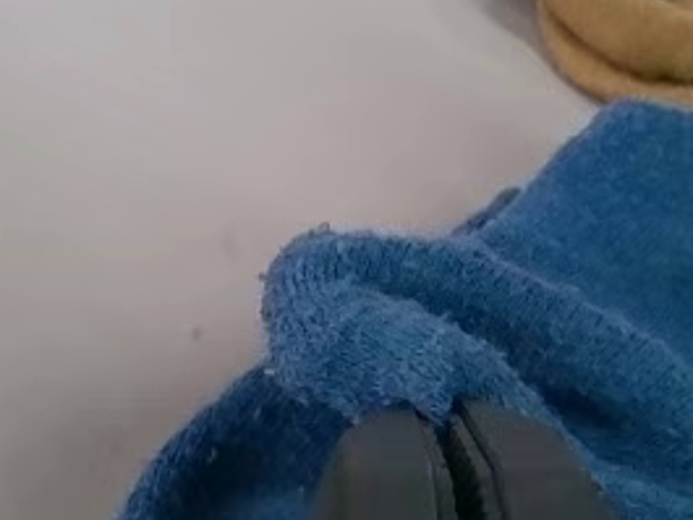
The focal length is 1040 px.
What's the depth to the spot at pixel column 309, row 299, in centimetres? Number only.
11.1
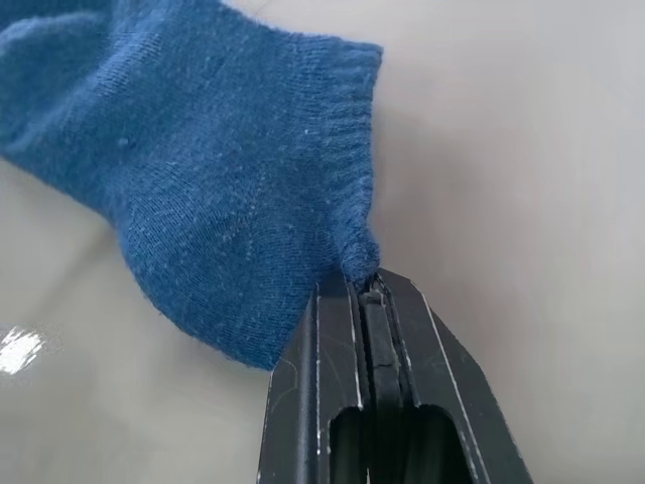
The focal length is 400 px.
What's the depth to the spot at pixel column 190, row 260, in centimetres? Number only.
9.5
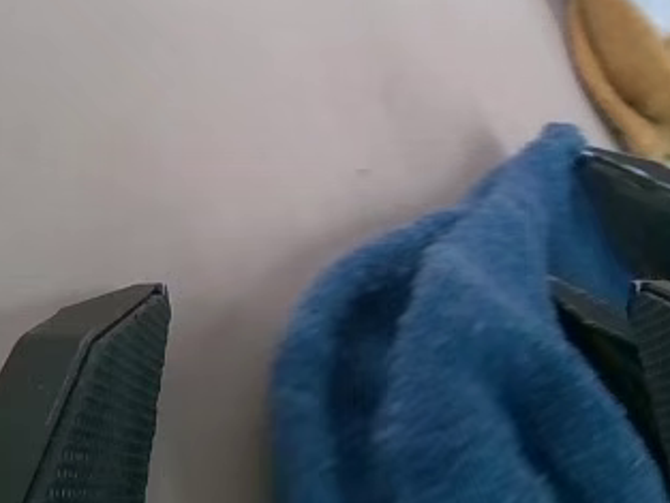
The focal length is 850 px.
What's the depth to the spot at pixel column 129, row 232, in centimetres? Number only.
11.4
